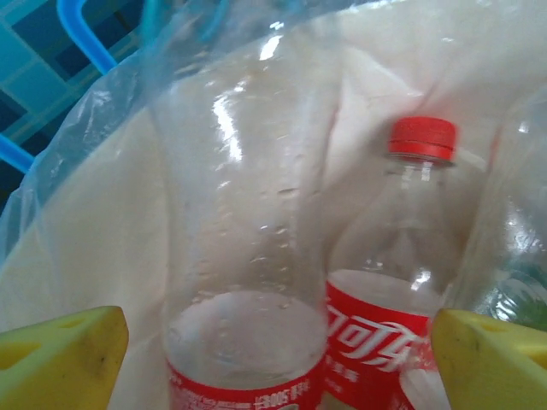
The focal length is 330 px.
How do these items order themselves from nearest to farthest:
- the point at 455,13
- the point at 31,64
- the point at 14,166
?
the point at 455,13, the point at 31,64, the point at 14,166

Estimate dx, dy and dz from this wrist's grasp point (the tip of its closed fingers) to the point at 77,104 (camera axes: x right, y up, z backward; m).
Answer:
(-0.181, 0.126, -0.210)

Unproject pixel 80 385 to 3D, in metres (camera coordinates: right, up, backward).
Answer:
(-0.043, -0.041, -0.074)

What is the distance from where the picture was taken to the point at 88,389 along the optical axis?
3.02 inches

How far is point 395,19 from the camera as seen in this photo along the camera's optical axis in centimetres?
13.0

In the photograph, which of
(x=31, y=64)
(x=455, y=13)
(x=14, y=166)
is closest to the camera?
(x=455, y=13)

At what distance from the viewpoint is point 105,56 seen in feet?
0.993

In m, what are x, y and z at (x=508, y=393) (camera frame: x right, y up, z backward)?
(0.045, -0.036, -0.064)

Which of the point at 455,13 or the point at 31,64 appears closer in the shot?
the point at 455,13

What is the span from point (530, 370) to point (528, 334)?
0.016 meters

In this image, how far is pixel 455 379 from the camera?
0.082 meters

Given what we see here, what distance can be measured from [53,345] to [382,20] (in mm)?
149

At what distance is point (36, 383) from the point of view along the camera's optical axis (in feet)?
0.201

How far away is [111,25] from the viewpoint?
0.293m

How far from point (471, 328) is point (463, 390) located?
0.016m

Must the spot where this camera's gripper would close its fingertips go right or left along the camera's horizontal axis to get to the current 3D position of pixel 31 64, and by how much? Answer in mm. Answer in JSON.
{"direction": "left", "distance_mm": 200}

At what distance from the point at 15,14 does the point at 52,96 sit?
0.211ft

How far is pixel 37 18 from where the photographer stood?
0.258 meters

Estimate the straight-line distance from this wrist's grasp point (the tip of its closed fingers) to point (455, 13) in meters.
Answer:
0.131

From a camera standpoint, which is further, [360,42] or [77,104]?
[77,104]

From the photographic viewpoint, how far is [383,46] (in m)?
0.139

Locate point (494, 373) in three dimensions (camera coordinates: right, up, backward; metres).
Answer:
(0.045, -0.035, -0.067)

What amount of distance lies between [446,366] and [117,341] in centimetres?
8.8

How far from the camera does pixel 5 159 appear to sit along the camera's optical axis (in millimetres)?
293

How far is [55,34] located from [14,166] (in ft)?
0.403
